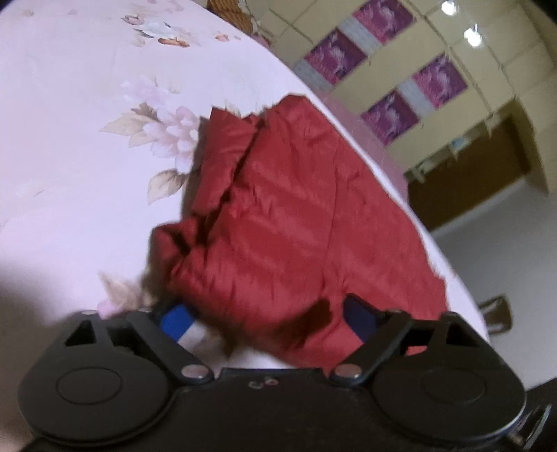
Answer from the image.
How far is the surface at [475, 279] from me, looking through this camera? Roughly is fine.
approx. 88 inches
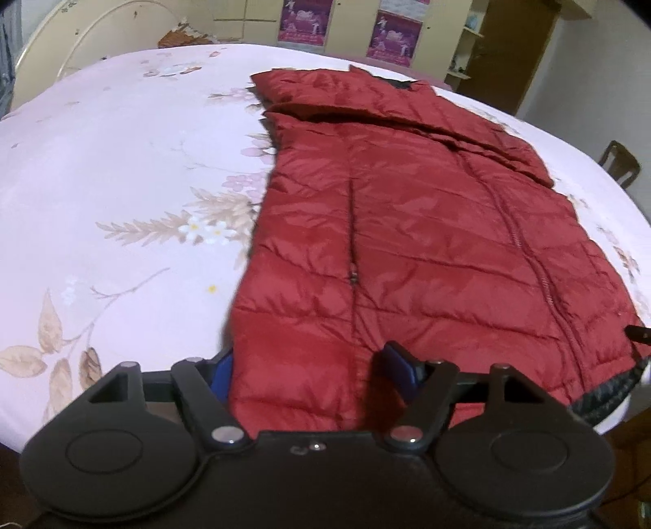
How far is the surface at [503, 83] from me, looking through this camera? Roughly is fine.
approx. 95 inches
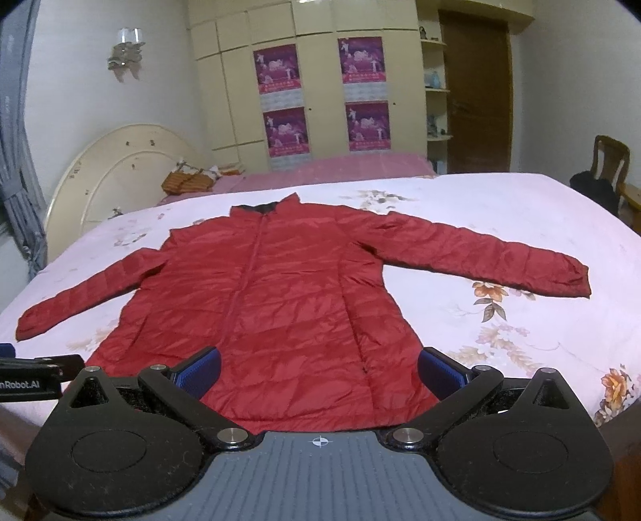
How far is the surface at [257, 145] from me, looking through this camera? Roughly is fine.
approx. 102 inches
